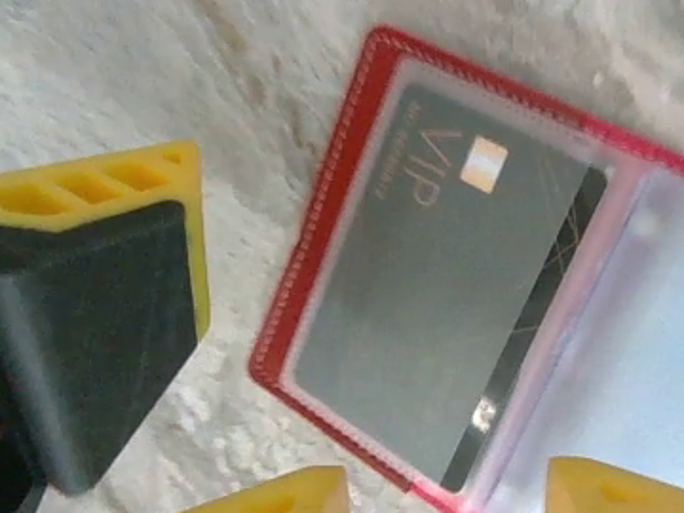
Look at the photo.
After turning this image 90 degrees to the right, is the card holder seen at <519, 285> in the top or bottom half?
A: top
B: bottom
B
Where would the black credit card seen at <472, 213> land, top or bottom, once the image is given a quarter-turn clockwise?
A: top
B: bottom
B
